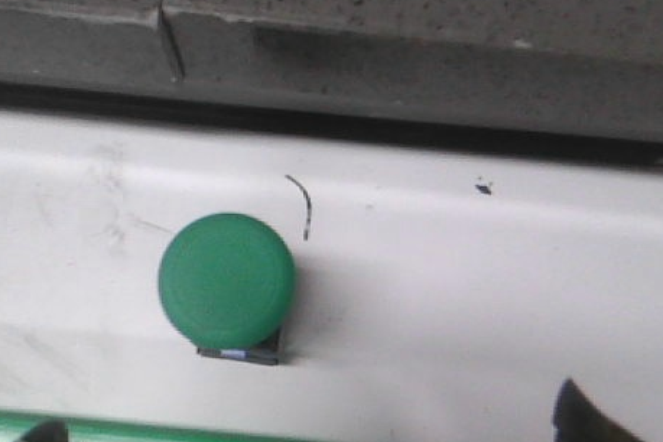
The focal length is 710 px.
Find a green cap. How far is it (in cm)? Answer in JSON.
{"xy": [226, 267], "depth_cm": 19.6}
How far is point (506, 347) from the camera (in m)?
0.265
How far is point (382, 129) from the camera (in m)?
0.287
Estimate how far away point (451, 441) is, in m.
0.256
